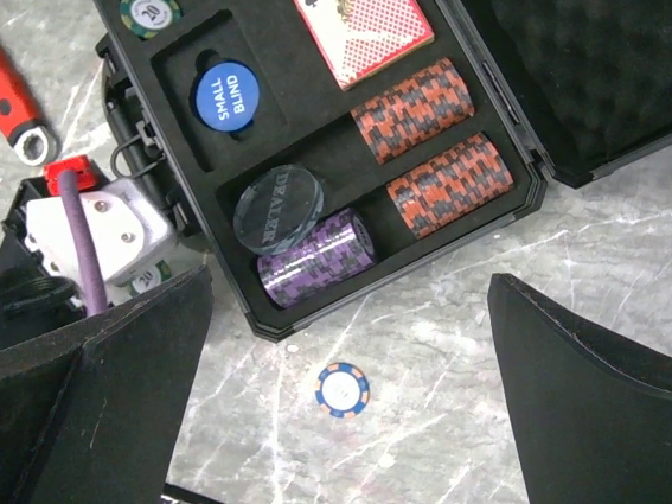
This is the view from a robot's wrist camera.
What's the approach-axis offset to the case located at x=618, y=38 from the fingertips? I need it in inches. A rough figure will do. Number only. 6
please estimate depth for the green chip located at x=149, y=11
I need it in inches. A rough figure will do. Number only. 14
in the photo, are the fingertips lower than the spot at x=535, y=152 yes
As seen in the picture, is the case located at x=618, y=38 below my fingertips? no
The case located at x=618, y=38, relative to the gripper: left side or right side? right
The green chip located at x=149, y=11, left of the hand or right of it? left
